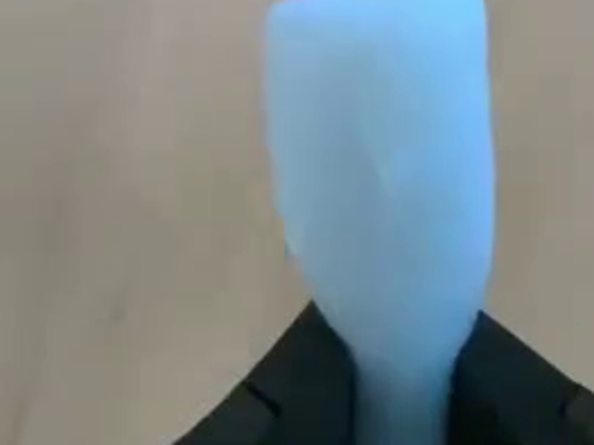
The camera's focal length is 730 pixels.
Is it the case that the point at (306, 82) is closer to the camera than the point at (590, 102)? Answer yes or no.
yes
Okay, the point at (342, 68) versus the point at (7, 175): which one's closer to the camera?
the point at (342, 68)
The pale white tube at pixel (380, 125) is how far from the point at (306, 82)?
0.4 inches
